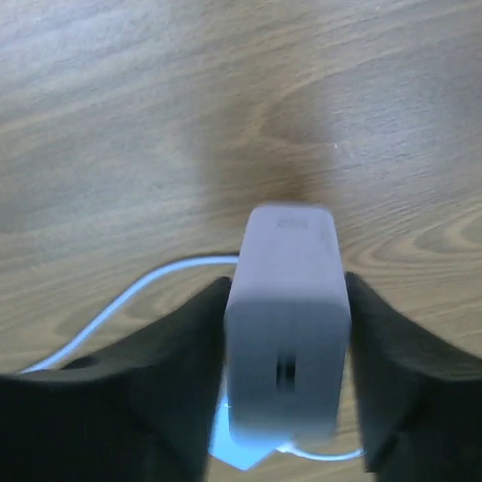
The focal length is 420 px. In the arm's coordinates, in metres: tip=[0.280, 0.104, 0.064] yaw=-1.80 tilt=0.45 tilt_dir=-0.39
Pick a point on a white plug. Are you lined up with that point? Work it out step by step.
White plug: pixel (287, 310)
Going straight down, the gripper lands at: (288, 285)
Offset right in the picture ≈ -0.001 m
Offset up in the picture ≈ 0.017 m, after correcting for the viewing angle (in raw pixels, the point is below the landing spot)
Picture right, in the arm's axes = (cos(yaw), sin(yaw)) = (cos(-1.80), sin(-1.80)) = (-0.227, -0.974)
Picture up, in the arm's axes = (-sin(yaw), cos(yaw)) = (0.974, -0.227)
Move = offset right · picture right + offset up · picture up = -0.001 · (-0.227, -0.974) + 0.017 · (0.974, -0.227) = (0.017, -0.003) m
Goal = tip + move = (0.280, 0.104) + (0.017, -0.003) = (0.297, 0.101) m
Length of the move = √(0.017² + (-0.003)²) = 0.017 m
Lined up (within 0.02 m)? 0.017 < 0.02, so yes
